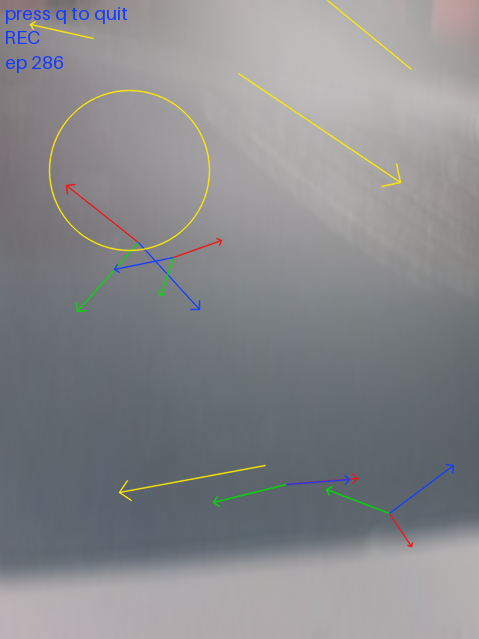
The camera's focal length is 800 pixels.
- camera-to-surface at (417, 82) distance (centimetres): 26.5
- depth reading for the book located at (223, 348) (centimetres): 4.5
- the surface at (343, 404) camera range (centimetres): 4.8
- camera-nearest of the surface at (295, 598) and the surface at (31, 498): surface at (31, 498)
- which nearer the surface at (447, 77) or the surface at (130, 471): surface at (130, 471)
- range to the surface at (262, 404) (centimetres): 4.6
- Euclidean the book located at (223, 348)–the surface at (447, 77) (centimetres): 23.8
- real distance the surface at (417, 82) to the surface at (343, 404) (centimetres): 24.1
